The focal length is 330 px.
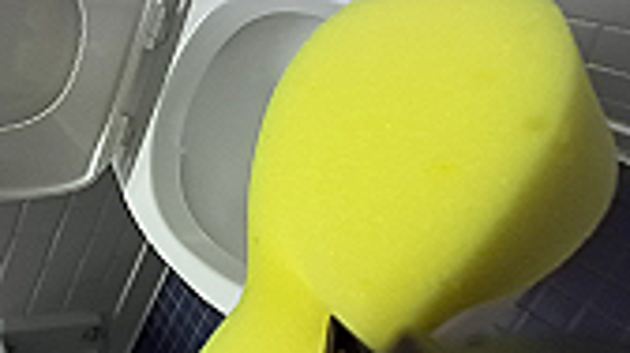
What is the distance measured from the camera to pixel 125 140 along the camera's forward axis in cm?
45.8

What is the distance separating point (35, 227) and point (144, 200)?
526 mm

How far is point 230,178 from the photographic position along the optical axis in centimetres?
53.1

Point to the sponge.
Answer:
(421,170)

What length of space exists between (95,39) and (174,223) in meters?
0.23

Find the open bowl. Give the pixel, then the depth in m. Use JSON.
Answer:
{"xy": [200, 140], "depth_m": 0.498}

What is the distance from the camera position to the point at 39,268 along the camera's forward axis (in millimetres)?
794

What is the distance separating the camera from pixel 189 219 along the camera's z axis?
0.44 m

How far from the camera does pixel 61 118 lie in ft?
1.25

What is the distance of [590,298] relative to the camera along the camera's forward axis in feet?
1.58

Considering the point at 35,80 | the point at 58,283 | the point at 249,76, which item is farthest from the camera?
the point at 58,283

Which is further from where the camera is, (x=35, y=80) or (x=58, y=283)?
(x=58, y=283)

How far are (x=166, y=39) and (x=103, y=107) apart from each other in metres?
0.12

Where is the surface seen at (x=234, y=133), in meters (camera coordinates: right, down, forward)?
(-0.116, -0.075, 0.532)

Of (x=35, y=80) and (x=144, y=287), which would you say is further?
(x=144, y=287)

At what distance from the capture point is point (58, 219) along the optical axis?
77.8 cm

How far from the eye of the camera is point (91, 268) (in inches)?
35.30

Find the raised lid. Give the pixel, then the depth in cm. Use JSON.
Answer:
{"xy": [39, 58], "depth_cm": 36.3}

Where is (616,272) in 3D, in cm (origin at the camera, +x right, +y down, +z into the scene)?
(45.0, 13.4, 47.0)

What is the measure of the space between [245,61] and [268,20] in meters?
0.08
